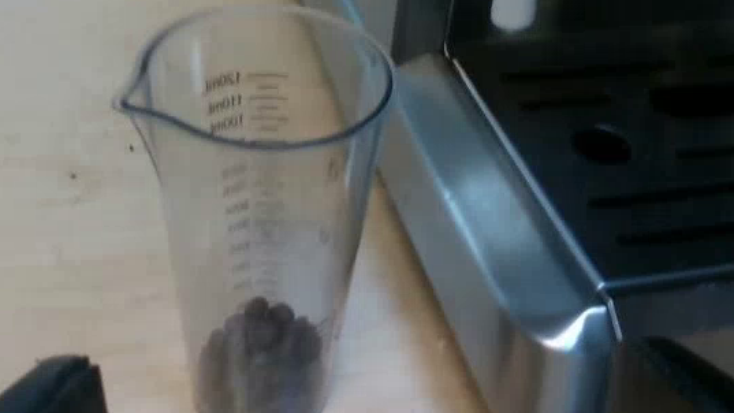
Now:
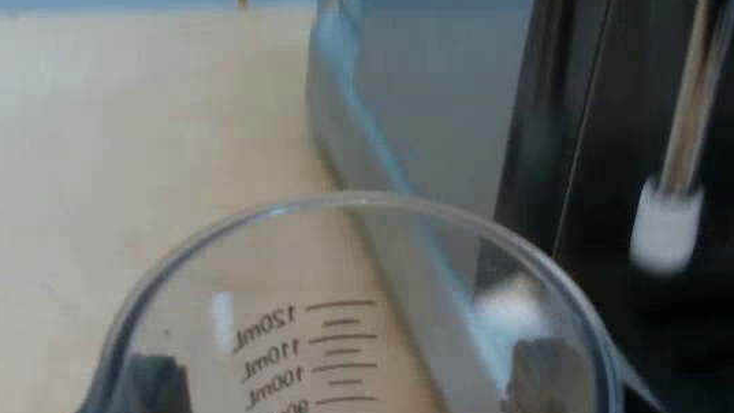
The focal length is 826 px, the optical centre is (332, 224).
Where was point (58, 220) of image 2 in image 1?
[66, 25]
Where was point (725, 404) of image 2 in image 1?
[547, 138]
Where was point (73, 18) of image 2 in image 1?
out of view
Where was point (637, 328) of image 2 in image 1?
[497, 91]
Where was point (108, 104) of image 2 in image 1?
out of view
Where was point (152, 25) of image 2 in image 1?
out of view
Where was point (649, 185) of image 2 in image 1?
out of view
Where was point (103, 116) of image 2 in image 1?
out of view
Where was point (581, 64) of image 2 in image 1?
out of view
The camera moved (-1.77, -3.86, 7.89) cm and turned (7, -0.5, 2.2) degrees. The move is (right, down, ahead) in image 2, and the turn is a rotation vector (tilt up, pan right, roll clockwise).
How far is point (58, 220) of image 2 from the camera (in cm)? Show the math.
Match in image 1: (66, 25)
Lens distortion: small
Corrected for the turn = (66, 25) rotated by (-7, 0.5, -2.2) degrees = (74, 139)
Shift in y = 139 - 220 = -81 px
Pixels from centre = 139 - 224 = -85 px
Depth = (focal length * move down - pixels from centre * move ahead) / shift = (826 * (-3.86) - (-85) * 7.89) / (-81) = (-3188.36 - (-670.65)) / (-81) = -2517.71 / (-81) = 31.1 cm
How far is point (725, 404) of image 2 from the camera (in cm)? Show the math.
Match in image 1: (547, 138)
Lens distortion: small
Corrected for the turn = (547, 138) rotated by (-7, 0.5, -2.2) degrees = (552, 231)
Shift in x = 552 - 725 = -173 px
Pixels from centre = 552 - 332 = 220 px
Depth = (focal length * move right - pixels from centre * move ahead) / shift = (826 * (-1.77) - 220 * 7.89) / (-173) = (-1462.02 - 1735.8) / (-173) = -3197.82 / (-173) = 18.5 cm
